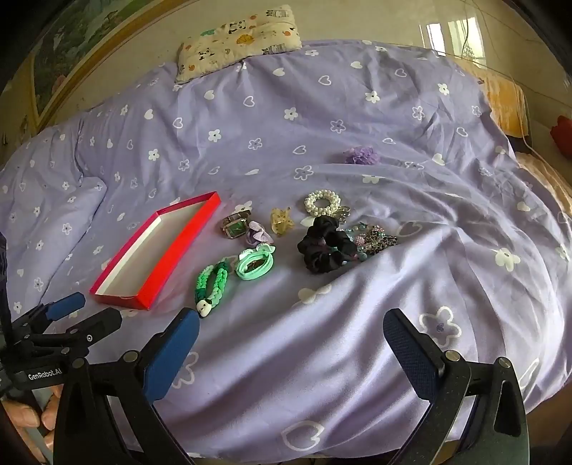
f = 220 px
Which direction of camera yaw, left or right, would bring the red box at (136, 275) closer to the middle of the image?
left

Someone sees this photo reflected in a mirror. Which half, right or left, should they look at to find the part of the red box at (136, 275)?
right

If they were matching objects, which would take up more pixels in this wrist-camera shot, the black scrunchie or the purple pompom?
the black scrunchie

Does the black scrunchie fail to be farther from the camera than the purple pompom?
yes

